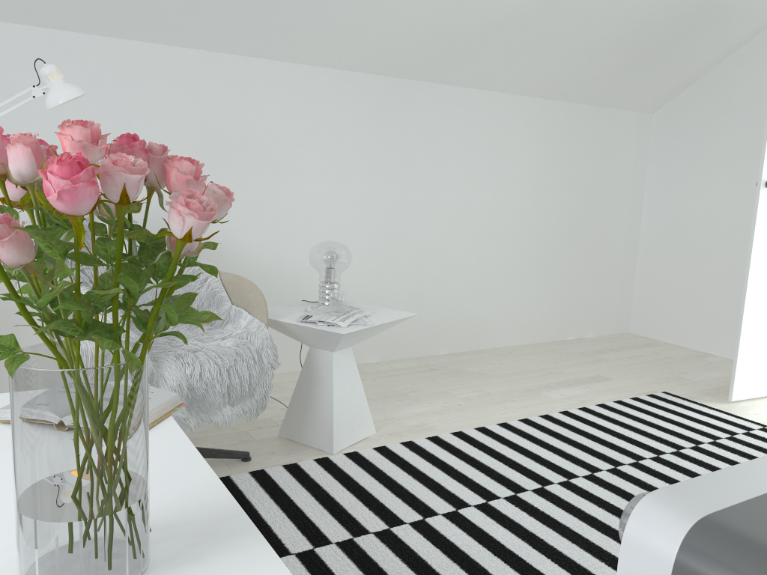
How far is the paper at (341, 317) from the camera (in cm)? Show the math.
Endpoints: (298, 320), (368, 321)
Actual span ≈ 27.3 cm
Span in the image = √((368 - 298)² + (321 - 320)²) = 70 px
Focal length ≈ 660 px
Depth = focal length × actual span / span in the image = 660 × 27.3 / 70 = 257.4 cm
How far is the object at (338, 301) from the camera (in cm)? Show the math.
Endpoints: (337, 289), (337, 313)
Actual span ≈ 9.3 cm
Span in the image = 313 - 289 = 24 px
Depth = focal length × actual span / span in the image = 660 × 9.3 / 24 = 255.8 cm
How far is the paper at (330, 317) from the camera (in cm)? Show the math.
Endpoints: (300, 315), (370, 315)
Actual span ≈ 27.3 cm
Span in the image = 370 - 300 = 70 px
Depth = focal length × actual span / span in the image = 660 × 27.3 / 70 = 257.4 cm
